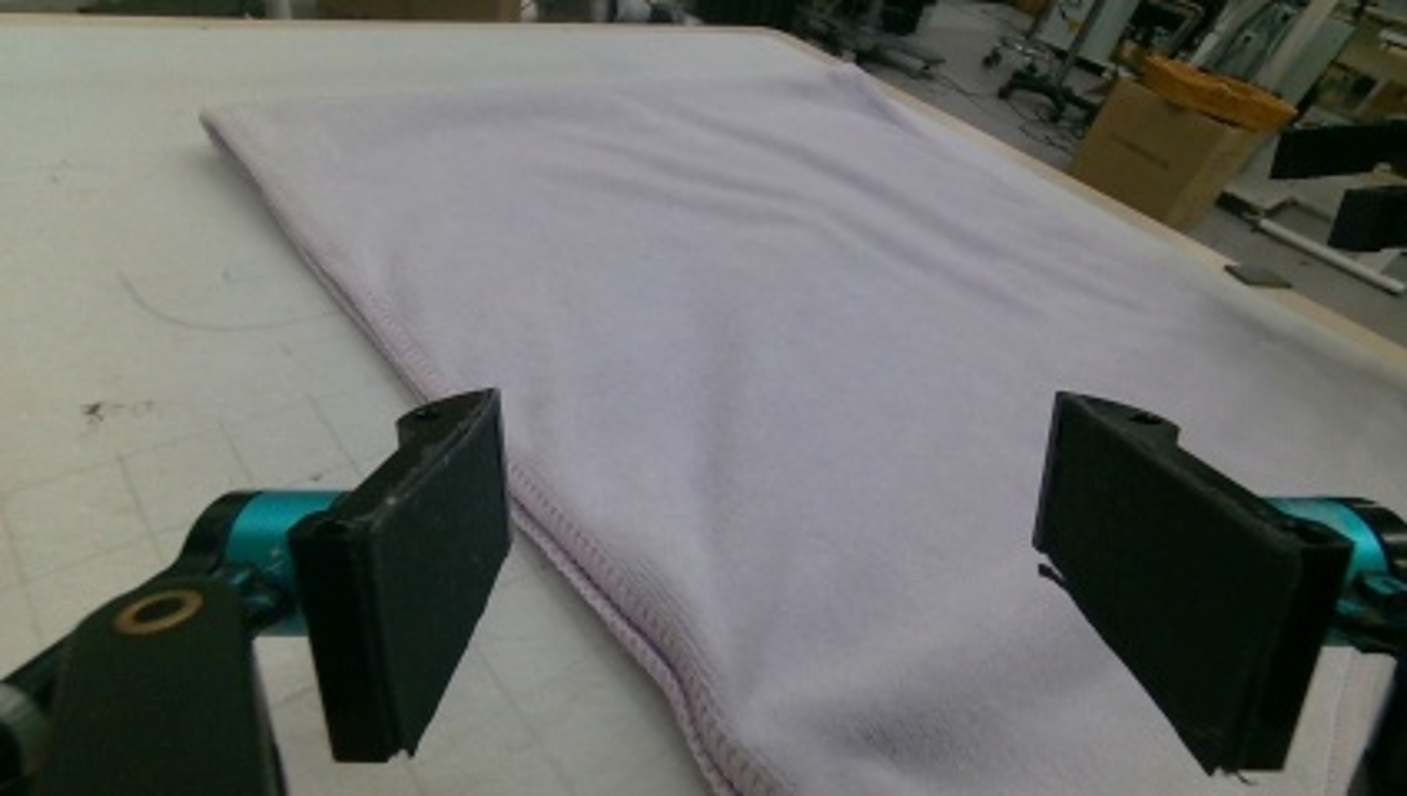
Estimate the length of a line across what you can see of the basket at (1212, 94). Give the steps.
Physical size ≈ 44.6 cm
Edges: (1146, 72), (1284, 119)
Size in pixels = √((1284 − 1146)² + (119 − 72)²) = 146 px
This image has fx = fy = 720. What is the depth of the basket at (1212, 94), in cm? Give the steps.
Distance from the camera = focal length × physical size / size in pixels = 720 × 44.6 / 146 = 219.9 cm
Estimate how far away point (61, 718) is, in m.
0.05
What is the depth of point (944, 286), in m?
0.31
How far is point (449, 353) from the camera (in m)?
0.20
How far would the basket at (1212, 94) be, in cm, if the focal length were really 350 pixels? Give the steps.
Distance from the camera = focal length × physical size / size in pixels = 350 × 44.6 / 146 = 106.9 cm
